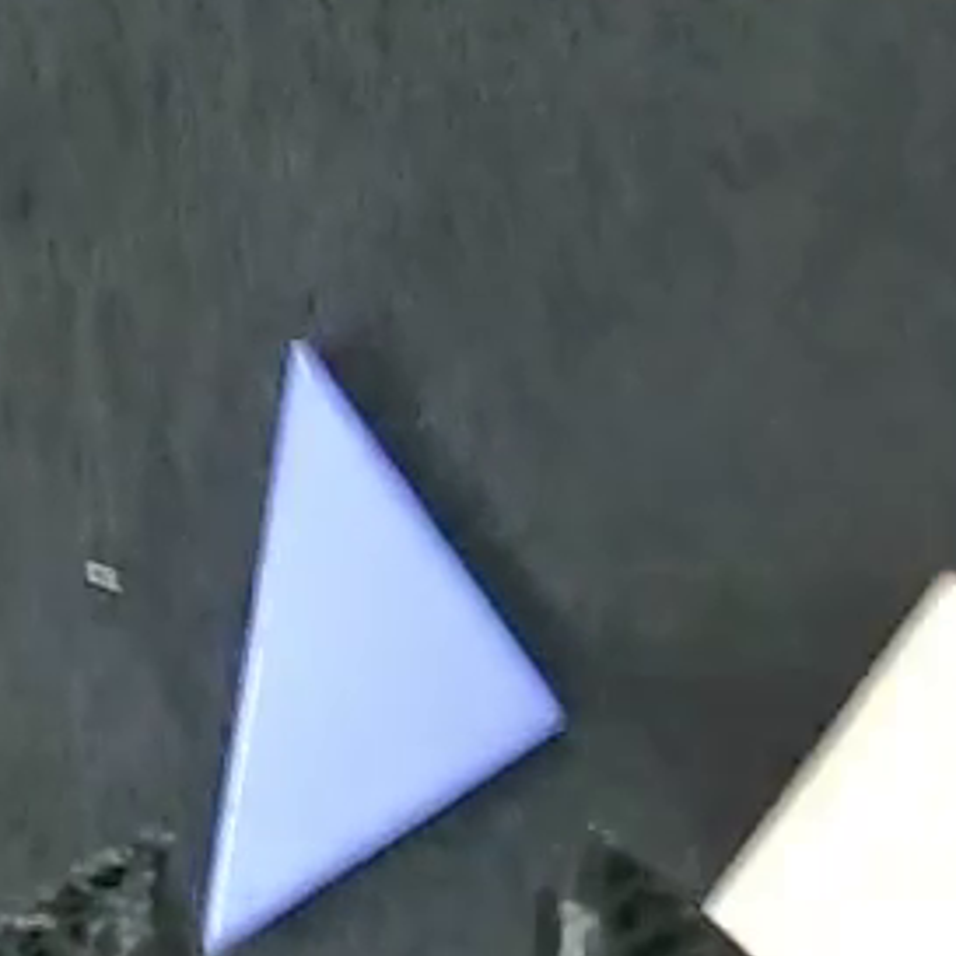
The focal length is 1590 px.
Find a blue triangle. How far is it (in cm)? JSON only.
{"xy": [362, 660], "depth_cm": 18.6}
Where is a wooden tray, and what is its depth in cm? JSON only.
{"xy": [873, 852], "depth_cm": 17.5}
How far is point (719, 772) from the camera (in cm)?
18.3
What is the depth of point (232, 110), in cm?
18.3
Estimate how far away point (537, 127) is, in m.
0.177
